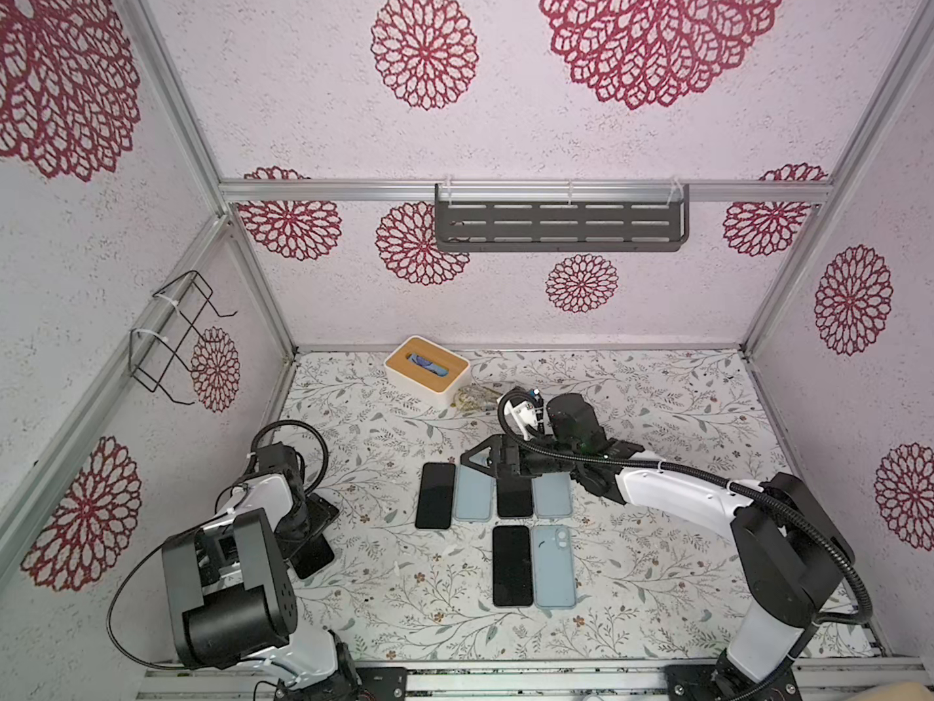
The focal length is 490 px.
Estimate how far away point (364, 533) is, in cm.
92.9
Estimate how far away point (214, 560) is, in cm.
49.4
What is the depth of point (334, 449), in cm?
104.8
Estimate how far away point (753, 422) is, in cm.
110.0
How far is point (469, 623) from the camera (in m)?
0.827
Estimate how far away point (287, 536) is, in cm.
78.8
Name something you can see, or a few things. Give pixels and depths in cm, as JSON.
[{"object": "black phone with screen", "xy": [513, 581], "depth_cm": 86.3}, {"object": "black phone", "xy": [436, 500], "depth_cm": 96.3}, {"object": "black wire rack", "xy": [152, 354], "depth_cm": 73.9}, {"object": "white tissue box wooden lid", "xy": [419, 369], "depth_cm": 112.1}]
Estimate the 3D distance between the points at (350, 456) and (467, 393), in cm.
28.6
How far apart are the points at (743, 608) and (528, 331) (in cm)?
75.9
